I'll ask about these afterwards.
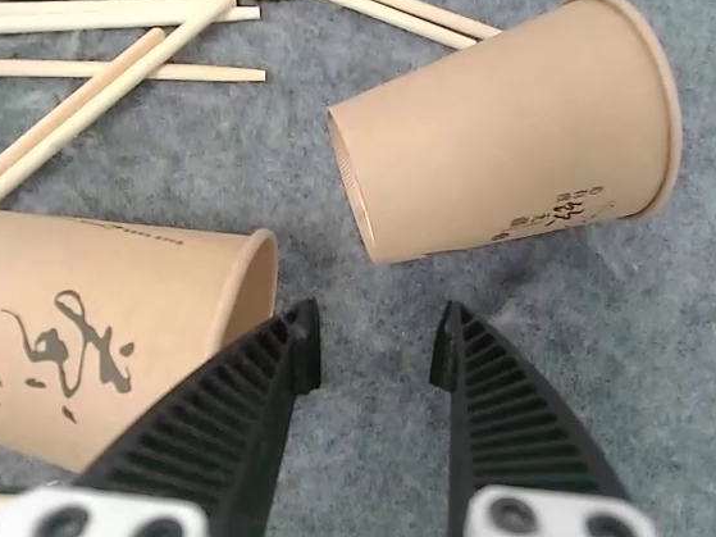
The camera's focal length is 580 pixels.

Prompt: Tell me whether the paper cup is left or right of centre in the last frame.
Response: right

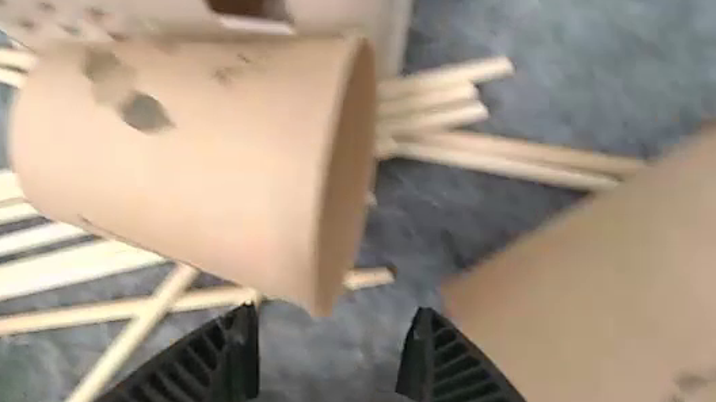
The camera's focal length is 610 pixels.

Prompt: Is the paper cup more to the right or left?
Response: left

